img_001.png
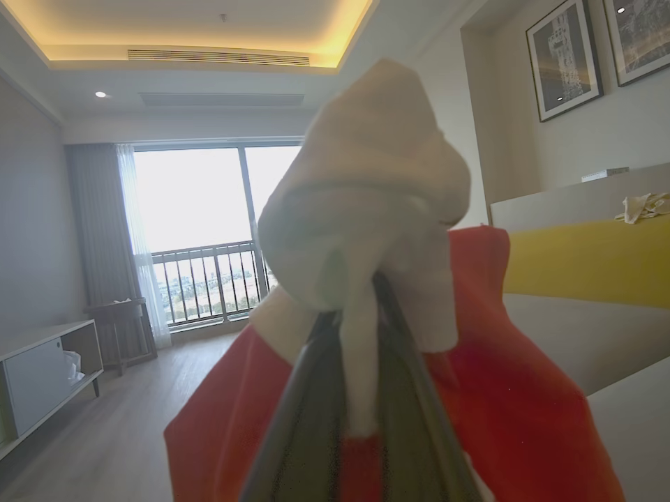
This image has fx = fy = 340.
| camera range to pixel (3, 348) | 1.51m. |
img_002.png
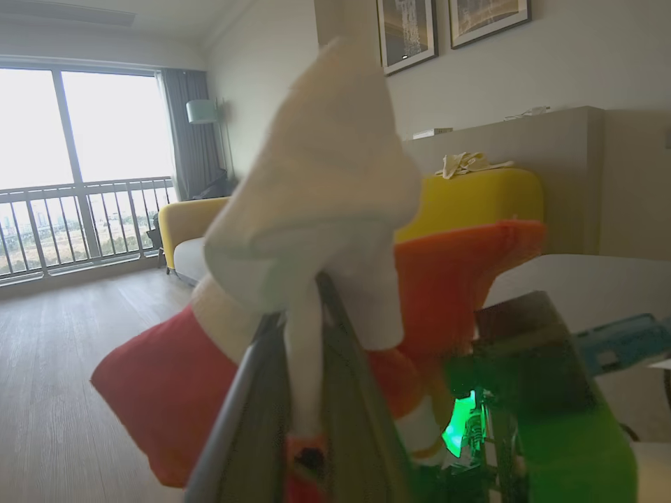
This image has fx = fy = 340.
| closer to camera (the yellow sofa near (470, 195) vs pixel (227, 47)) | The yellow sofa near (470, 195). |
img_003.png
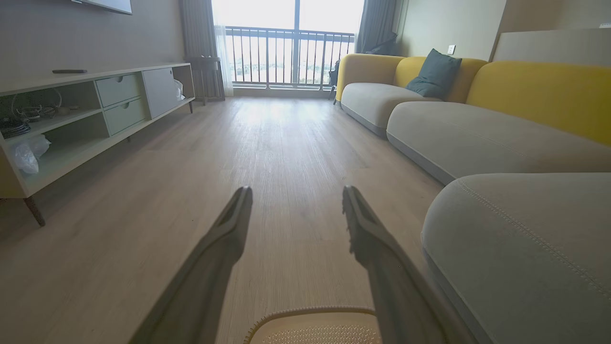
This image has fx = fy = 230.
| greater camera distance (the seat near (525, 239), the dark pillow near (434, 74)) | The dark pillow. |
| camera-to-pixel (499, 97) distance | 1.43m. |
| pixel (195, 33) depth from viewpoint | 2.98m. |
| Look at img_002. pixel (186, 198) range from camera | 3.43m. |
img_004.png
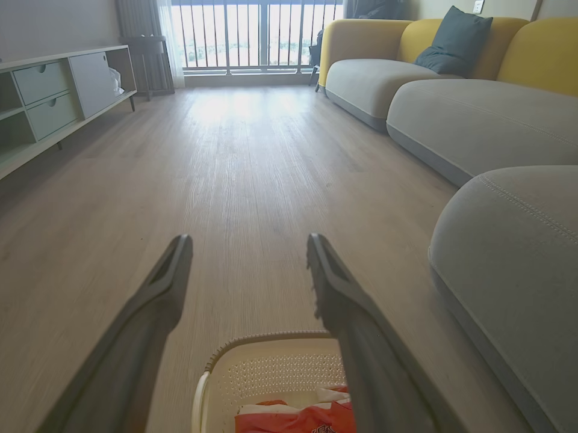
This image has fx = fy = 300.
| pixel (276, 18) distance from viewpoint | 3.17m. |
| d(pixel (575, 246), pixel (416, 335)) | 0.36m. |
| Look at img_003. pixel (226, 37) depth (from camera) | 3.24m. |
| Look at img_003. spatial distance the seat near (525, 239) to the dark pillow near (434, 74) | 1.76m. |
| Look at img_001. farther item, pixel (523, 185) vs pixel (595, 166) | Pixel (523, 185). |
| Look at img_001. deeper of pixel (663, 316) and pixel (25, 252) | Pixel (25, 252). |
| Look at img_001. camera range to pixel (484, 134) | 2.26m. |
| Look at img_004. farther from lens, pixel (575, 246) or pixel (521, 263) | Pixel (521, 263). |
